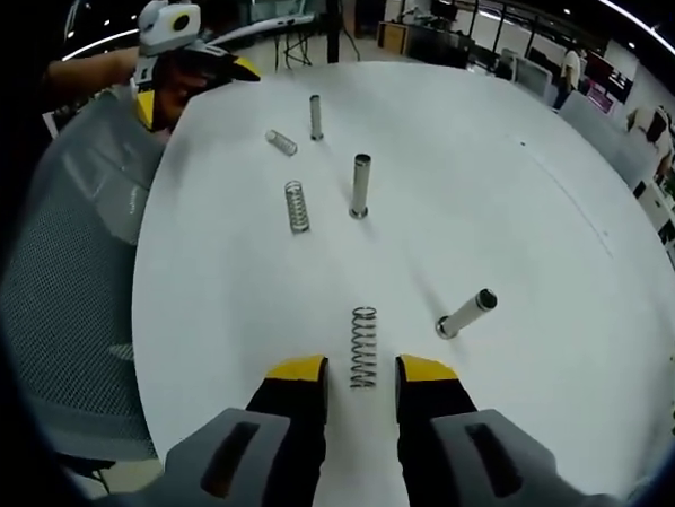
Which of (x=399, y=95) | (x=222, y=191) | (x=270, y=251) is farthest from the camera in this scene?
(x=399, y=95)

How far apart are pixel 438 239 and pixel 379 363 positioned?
111mm

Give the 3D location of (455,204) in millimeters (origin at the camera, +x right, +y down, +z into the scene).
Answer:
(114, -48, 210)

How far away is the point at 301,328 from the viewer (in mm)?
150

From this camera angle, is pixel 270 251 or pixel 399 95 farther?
pixel 399 95

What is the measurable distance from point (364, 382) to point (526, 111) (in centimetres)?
79.0

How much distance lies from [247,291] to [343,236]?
3.37 inches

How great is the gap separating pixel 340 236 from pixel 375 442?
0.15 metres

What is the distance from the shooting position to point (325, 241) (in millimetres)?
187

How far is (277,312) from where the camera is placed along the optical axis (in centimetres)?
15.6

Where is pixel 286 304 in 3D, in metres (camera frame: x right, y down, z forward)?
(-0.036, 0.035, 0.159)

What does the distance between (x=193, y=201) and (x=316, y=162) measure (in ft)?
0.46

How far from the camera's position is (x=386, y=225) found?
0.20m

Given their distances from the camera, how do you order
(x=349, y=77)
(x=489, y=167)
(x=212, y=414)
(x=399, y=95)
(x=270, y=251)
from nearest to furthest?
(x=212, y=414) < (x=270, y=251) < (x=489, y=167) < (x=399, y=95) < (x=349, y=77)

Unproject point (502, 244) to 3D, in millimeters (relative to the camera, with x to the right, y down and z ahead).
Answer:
(153, -9, 184)

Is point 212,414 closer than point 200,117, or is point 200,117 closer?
point 212,414

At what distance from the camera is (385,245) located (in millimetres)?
184

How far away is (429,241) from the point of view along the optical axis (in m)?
0.19

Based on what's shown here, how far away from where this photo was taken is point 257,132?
288 millimetres

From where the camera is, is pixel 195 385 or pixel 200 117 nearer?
pixel 195 385

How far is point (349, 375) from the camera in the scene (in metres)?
0.13

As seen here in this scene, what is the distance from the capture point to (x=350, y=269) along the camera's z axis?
17.3 centimetres

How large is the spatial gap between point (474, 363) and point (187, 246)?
0.25 m
